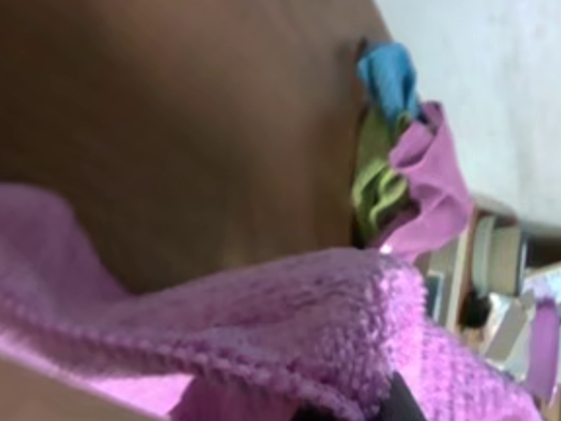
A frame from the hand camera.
How long is the cloth seen at (384, 67) in actual size, in centimeters?
Approximately 8.2 centimetres.
Report the depth value at the cloth seen at (384, 67). Use centimeters.
Approximately 63.6 centimetres.
What gripper opening do I need for the cloth seen at (384, 67), in centimeters?
Approximately 5.3 centimetres.
